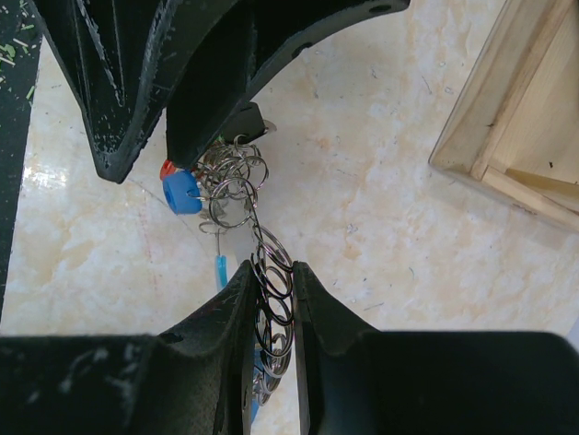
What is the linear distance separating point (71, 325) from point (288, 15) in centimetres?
28.9

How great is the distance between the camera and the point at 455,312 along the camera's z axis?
437mm

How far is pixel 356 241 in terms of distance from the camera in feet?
1.16

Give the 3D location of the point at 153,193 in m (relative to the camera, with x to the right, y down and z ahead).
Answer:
(-0.105, -0.018, 0.276)

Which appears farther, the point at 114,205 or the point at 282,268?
the point at 114,205

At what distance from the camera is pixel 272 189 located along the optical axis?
1.003ft

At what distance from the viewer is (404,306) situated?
1.326 feet

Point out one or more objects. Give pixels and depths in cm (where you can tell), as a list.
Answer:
- keys (182, 193): 17.5 cm
- keyring (271, 249)

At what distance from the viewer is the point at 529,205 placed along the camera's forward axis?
338 mm

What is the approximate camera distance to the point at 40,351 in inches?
1.35

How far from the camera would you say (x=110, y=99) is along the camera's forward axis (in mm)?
123

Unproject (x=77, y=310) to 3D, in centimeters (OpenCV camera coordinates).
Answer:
(-17.1, 7.5, 28.7)

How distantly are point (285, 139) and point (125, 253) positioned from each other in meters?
0.16

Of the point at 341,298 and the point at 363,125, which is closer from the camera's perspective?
the point at 363,125

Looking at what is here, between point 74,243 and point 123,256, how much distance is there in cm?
3.6

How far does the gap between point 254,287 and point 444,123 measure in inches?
11.19

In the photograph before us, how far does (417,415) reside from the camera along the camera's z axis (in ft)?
0.11

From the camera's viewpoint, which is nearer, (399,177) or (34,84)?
(34,84)
